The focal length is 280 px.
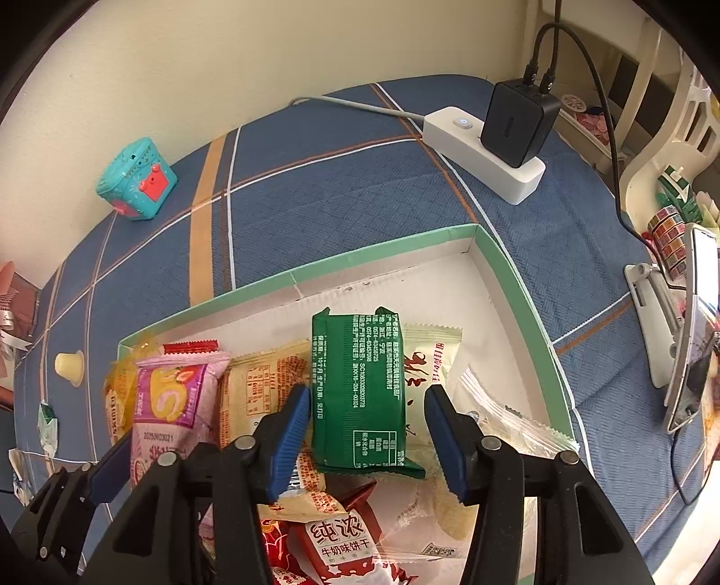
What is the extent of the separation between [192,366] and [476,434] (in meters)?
0.14

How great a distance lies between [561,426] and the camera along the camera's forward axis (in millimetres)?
117

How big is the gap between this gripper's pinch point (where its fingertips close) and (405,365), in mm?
26

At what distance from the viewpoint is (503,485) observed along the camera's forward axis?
54 mm

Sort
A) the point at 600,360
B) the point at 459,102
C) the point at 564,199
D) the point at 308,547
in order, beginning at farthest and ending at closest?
the point at 459,102 → the point at 564,199 → the point at 600,360 → the point at 308,547

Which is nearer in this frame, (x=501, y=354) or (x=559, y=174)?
(x=501, y=354)

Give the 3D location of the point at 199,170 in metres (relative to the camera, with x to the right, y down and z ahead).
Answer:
(-0.207, -0.183, 0.264)

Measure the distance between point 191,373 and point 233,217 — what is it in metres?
0.15

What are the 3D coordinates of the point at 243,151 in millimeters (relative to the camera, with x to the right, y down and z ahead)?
(-141, -192, 257)

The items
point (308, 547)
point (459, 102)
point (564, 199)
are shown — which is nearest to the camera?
point (308, 547)

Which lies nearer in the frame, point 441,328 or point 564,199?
point 441,328

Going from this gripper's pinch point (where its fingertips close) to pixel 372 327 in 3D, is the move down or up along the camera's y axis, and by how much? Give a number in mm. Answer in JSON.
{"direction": "up", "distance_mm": 32}

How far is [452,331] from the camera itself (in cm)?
15.0

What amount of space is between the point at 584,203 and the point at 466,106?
184 millimetres

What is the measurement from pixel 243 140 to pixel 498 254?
1.044ft

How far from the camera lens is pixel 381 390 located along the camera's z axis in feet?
0.37

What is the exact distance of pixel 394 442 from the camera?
0.348 ft

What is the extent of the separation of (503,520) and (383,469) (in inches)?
2.76

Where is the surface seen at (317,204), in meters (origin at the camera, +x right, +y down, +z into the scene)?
(-0.038, -0.092, 0.210)

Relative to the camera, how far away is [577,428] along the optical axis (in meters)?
0.13

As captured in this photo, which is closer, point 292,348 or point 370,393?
point 370,393

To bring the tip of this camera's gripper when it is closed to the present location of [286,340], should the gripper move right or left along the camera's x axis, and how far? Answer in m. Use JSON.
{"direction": "left", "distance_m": 0.052}

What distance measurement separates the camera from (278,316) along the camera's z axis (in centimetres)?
18.2

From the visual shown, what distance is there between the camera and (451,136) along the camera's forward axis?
7.67 inches

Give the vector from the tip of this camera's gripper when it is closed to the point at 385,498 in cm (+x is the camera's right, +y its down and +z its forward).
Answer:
(1.1, 6.7, 0.4)

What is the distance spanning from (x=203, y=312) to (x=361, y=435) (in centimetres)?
13.4

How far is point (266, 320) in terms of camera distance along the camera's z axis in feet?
0.59
